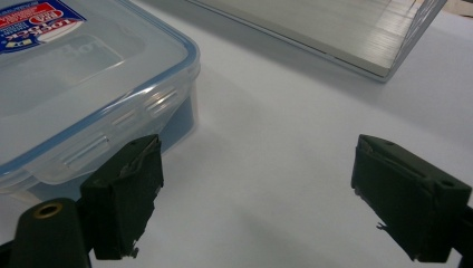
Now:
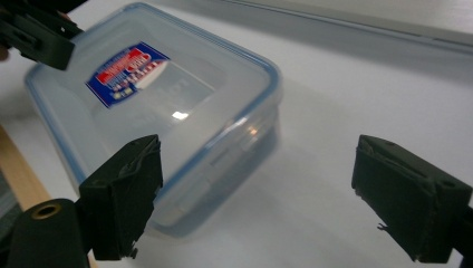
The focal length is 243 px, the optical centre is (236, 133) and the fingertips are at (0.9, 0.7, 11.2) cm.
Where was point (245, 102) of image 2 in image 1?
[159, 71]
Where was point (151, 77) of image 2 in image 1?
[59, 33]
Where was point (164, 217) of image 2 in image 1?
[45, 173]
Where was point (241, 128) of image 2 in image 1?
[150, 94]
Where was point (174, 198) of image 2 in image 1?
[62, 153]
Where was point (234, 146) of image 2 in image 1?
[142, 110]
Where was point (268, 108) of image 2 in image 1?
[182, 80]
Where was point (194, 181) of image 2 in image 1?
[91, 139]
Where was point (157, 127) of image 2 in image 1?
[56, 83]
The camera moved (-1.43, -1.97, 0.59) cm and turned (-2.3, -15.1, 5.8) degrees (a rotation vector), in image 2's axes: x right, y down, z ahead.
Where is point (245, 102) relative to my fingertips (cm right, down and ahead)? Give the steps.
Same point in image 1: (159, 71)
Lens distortion: small
Without the rotation = (159, 71) rotated by (2.3, 15.1, -5.8) degrees = (219, 68)
Disparity in y = 68 - 102 = -34 px
Pixels from centre = 68 - 133 = -65 px
Depth = (focal length × move down - pixels from centre × move ahead) / disparity = (243 × (-1.97) - (-65) × 0.59) / (-34) = (-478.71 - (-38.35)) / (-34) = -440.36 / (-34) = 13.0 cm
Right of the camera = (x - centre x) × depth / focal length = (245 - 236) × 13.0 / 243 = 0.5 cm
Down from the camera = (y - centre y) × depth / focal length = (102 - 133) × 13.0 / 243 = -1.7 cm
Offset = (right, down, depth) - fingertips = (0.5, -1.7, 13.0) - (0.9, 0.7, 11.2) = (-0.4, -2.4, 1.8) cm
Would closing now pinch that exact spot? no
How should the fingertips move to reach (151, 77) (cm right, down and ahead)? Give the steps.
Same point in image 1: (59, 33)
Lens distortion: small
Without the rotation = (59, 33) rotated by (2.3, 15.1, -5.8) degrees = (133, 50)
Disparity in y = 50 - 77 = -27 px
Pixels from centre = 50 - 133 = -83 px
Depth = (focal length × move down - pixels from centre × move ahead) / disparity = (243 × (-1.97) - (-83) × 0.59) / (-27) = (-478.71 - (-48.97)) / (-27) = -429.74 / (-27) = 15.9 cm
Right of the camera = (x - centre x) × depth / focal length = (151 - 236) × 15.9 / 243 = -5.6 cm
Down from the camera = (y - centre y) × depth / focal length = (77 - 133) × 15.9 / 243 = -3.7 cm
Offset = (right, down, depth) - fingertips = (-5.6, -3.7, 15.9) - (0.9, 0.7, 11.2) = (-6.5, -4.4, 4.7) cm
Would closing now pinch that exact spot? no
